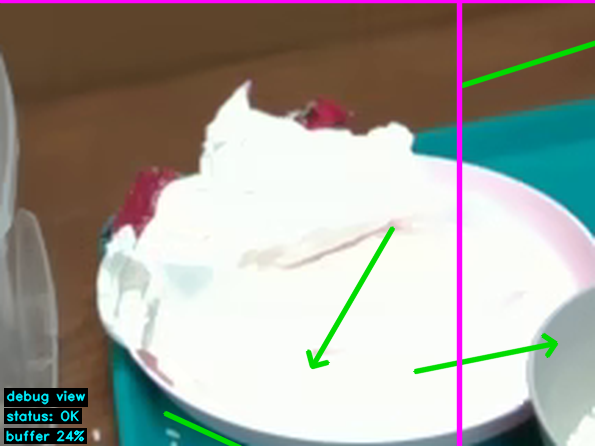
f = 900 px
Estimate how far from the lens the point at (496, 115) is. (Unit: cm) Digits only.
52.3
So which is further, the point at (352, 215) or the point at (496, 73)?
point at (496, 73)
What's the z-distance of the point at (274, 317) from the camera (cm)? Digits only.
37.2
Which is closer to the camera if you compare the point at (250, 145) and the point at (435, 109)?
point at (250, 145)
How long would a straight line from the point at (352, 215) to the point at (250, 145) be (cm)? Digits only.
5.4
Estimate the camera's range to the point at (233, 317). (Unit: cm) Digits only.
36.9
